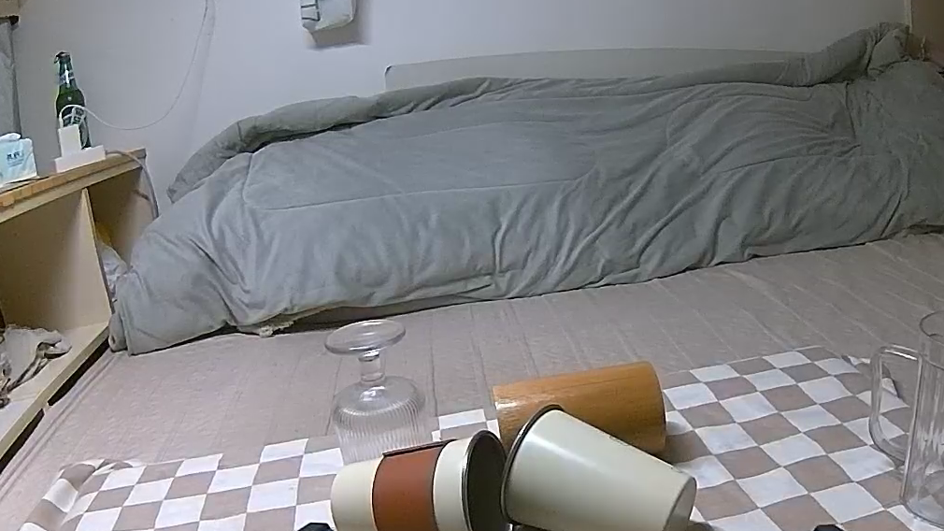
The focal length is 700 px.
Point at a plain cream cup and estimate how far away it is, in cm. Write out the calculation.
Location: (576, 480)
Endpoints: (509, 457), (692, 507)
Span in pixels = √((692 - 509)² + (507 - 457)²) = 190 px
True span ≈ 11.6 cm
Distance = focal length · true span / span in pixels = 700 · 11.6 / 190 = 42.7 cm
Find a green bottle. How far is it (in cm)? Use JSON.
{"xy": [67, 105], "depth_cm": 111.6}
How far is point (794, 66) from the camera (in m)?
1.527
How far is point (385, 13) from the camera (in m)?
1.317
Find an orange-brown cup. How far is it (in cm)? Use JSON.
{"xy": [431, 501], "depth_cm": 40.1}
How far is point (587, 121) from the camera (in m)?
1.333
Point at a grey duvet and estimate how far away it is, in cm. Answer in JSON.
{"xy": [478, 189], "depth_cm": 117.0}
